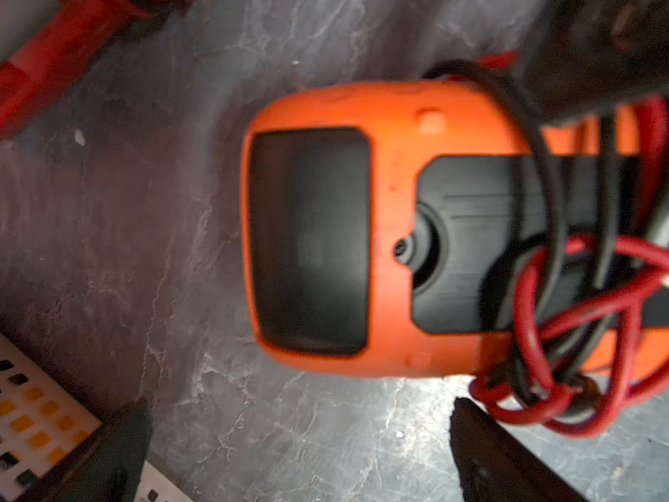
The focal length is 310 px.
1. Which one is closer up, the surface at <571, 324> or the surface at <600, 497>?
the surface at <571, 324>
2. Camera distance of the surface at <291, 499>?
6.3 inches
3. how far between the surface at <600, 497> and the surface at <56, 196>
10.9 inches
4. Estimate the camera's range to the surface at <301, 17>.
4.8 inches
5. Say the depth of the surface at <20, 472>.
4.2 inches
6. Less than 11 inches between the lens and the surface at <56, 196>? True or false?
true
